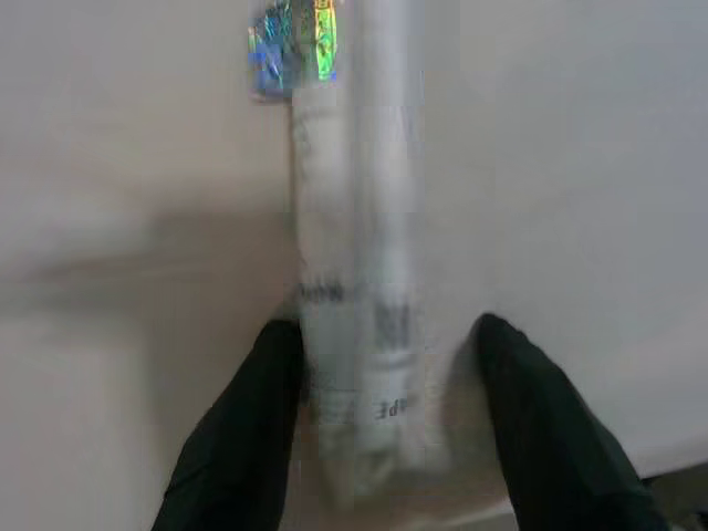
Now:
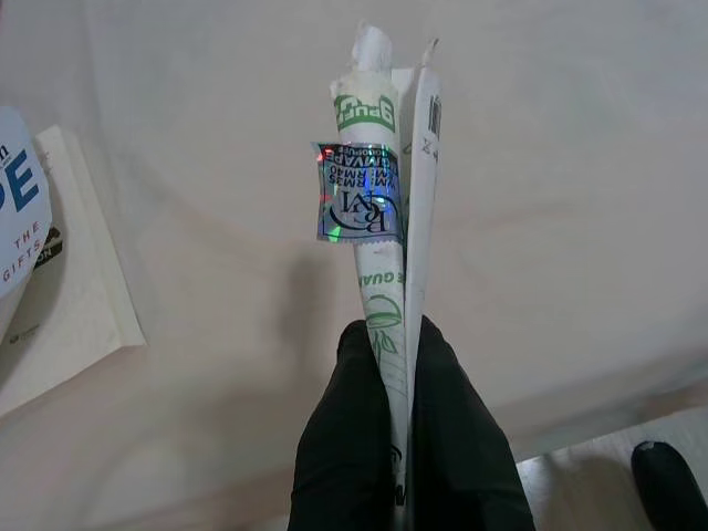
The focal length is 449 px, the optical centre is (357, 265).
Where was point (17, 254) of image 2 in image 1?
out of view
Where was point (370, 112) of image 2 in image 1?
moved
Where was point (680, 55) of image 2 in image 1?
out of view
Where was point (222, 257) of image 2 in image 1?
out of view
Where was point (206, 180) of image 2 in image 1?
out of view
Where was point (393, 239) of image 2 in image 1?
moved
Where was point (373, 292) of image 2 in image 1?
moved
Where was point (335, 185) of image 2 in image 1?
moved
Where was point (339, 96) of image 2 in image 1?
moved
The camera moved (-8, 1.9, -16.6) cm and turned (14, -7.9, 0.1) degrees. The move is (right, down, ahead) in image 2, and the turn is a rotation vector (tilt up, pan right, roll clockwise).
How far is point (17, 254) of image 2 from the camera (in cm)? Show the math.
Match in image 1: out of view, so can't triangulate
Depth by eye ≈ 27.6 cm
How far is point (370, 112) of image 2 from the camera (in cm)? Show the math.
Match in image 1: it moved, so can't triangulate
Depth by eye ≈ 8.6 cm
